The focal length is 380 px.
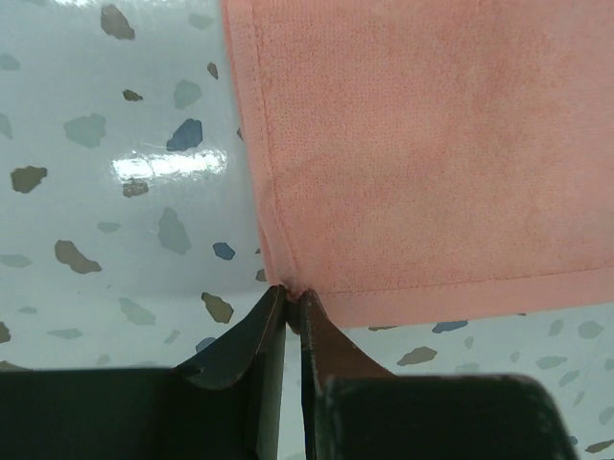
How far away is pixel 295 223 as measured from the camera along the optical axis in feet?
0.500

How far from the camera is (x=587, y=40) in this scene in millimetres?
128

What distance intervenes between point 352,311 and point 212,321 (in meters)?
0.066

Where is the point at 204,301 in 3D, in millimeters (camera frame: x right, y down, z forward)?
(-49, 31, 170)

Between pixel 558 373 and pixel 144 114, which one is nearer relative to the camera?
pixel 144 114

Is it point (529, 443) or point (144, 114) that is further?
point (144, 114)

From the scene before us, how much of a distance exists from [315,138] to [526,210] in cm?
9.3

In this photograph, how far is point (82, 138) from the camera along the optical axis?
0.133 m

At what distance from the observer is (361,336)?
7.33 inches

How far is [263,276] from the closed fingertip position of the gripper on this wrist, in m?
0.023

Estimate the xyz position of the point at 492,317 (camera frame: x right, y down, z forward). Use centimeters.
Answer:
(9.0, 4.3, 18.7)

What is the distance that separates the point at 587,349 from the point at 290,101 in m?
0.207

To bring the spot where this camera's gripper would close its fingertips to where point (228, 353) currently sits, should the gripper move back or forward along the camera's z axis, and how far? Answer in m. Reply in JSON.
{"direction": "back", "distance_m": 0.065}

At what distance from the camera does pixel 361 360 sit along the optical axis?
0.256 ft

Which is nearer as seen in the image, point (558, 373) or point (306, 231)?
point (306, 231)

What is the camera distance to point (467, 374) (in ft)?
0.662

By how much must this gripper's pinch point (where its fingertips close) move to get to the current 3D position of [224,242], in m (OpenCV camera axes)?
(-0.029, -0.020, 0.008)

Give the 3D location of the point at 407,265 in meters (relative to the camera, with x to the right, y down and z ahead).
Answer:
(0.041, 0.014, 0.164)

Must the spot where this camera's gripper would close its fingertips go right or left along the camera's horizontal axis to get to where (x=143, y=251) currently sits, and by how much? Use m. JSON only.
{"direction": "left", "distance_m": 0.063}

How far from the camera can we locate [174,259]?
0.520 ft

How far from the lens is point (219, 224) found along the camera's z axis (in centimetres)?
15.2

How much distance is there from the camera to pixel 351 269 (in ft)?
0.535

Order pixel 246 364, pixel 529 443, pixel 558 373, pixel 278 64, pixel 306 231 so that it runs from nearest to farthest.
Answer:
pixel 529 443 → pixel 246 364 → pixel 278 64 → pixel 306 231 → pixel 558 373

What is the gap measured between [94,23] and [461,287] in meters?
0.174

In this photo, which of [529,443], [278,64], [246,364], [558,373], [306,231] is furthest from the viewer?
[558,373]

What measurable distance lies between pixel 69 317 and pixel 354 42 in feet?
0.549

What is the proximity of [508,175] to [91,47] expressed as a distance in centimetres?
15.7
